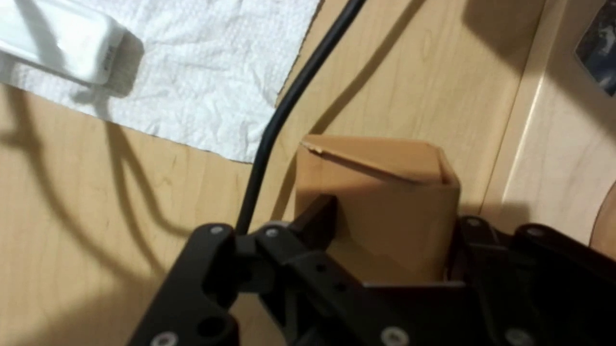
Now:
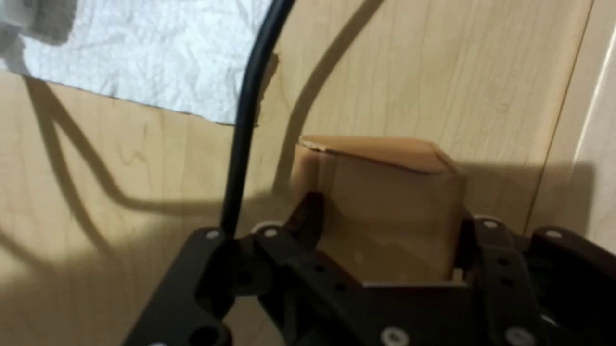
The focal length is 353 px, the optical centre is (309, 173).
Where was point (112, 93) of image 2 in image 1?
[154, 133]
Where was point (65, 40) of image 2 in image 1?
[126, 94]
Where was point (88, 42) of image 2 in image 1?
[141, 95]
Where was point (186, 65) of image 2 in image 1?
[212, 116]
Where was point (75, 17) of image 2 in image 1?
[135, 78]
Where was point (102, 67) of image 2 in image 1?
[149, 113]
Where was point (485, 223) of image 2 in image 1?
on the gripper
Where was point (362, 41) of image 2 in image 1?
[344, 107]
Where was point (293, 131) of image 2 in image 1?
[287, 170]
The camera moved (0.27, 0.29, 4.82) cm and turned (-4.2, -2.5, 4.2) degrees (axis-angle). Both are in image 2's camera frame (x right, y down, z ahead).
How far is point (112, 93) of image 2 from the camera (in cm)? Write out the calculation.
Same point in image 1: (154, 133)
Lens distortion: small
Without the rotation = (154, 133) rotated by (4.2, 2.5, -4.2) degrees = (167, 118)
Shift in x = 167 - 112 = 55 px
Pixels from centre = 167 - 309 = -142 px
Depth = (focal length * move right - pixels from centre * move ahead) / shift = (353 * 0.27 - (-142) * 4.82) / 55 = (95.31 - (-684.44)) / 55 = 779.75 / 55 = 14.2 cm
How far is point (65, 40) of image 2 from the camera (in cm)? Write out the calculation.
Same point in image 1: (126, 94)
Lens distortion: small
Without the rotation = (126, 94) rotated by (4.2, 2.5, -4.2) degrees = (136, 82)
Shift in x = 136 - 65 = 71 px
Pixels from centre = 136 - 309 = -173 px
Depth = (focal length * move right - pixels from centre * move ahead) / shift = (353 * 0.27 - (-173) * 4.82) / 71 = (95.31 - (-833.86)) / 71 = 929.17 / 71 = 13.1 cm
